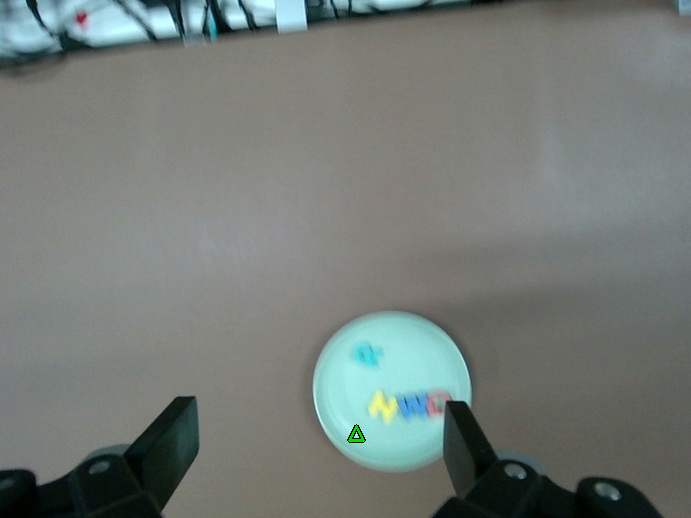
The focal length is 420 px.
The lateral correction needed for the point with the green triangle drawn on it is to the right.
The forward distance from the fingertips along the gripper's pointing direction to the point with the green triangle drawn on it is 374 mm.
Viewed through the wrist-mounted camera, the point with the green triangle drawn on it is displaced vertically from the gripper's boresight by 197 mm down.
